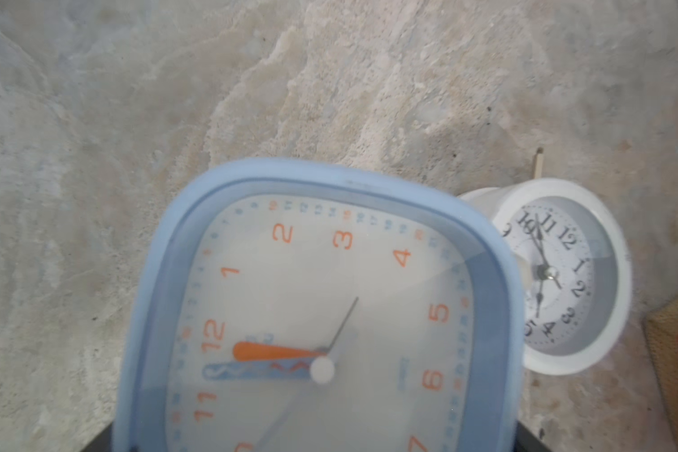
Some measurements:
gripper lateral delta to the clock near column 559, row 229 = 110mm right
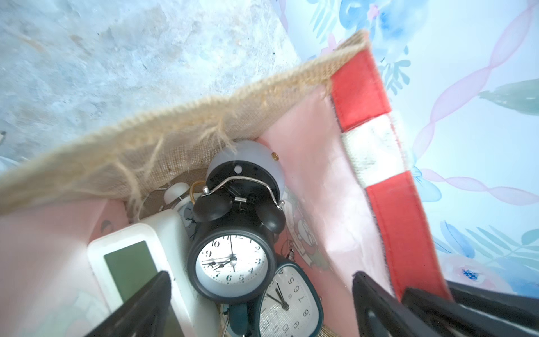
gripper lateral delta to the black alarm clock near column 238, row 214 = 26mm left
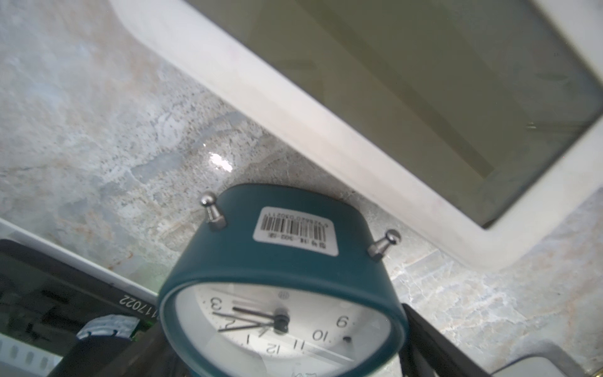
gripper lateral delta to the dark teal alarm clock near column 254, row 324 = 18mm left
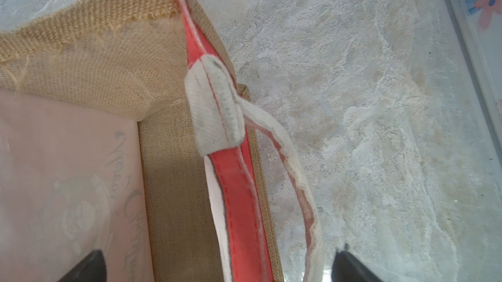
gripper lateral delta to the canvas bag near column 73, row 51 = 100mm left
